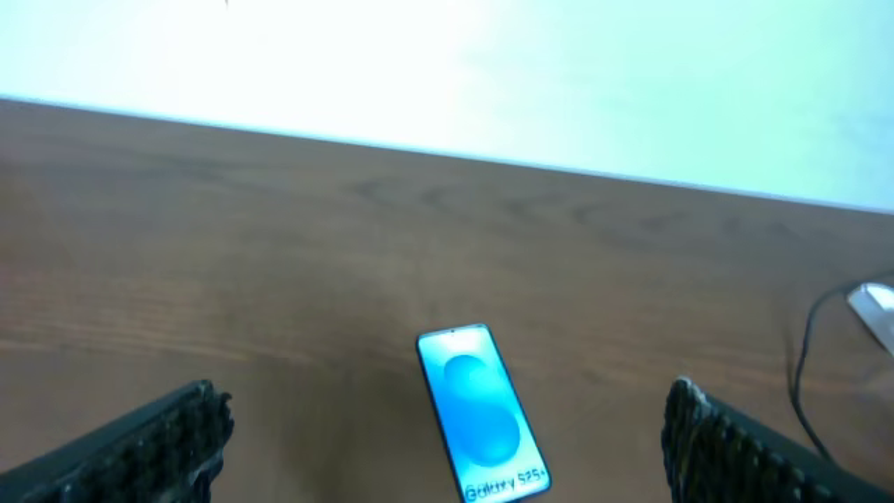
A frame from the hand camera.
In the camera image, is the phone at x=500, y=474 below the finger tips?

yep

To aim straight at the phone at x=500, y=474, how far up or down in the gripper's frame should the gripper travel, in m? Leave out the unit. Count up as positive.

-0.240

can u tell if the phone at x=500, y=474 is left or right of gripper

right

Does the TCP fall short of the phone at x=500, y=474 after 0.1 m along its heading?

yep

